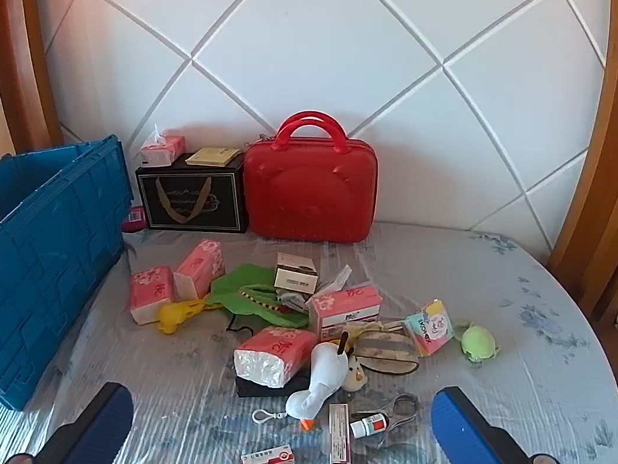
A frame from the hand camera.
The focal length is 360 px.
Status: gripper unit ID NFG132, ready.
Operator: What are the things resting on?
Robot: They are on a table with a shiny, floral-patterned cover.
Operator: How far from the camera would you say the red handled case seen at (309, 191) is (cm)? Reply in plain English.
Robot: From where the picture was taken, the red handled case seen at (309, 191) is about 76.1 cm away.
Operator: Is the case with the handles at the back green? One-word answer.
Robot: Red.
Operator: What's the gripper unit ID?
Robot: It's NFG132.
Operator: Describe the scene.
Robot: A cluttered table stands against a white wall with diagonal lines. Pink tissue packs, a white plush bird, small boxes and other items are piled in the middle. A red case and a black box are at the back, with a blue crate on the left.
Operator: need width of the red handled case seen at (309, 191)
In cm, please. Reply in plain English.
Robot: The span of the red handled case seen at (309, 191) from edge to edge is 30.1 cm.
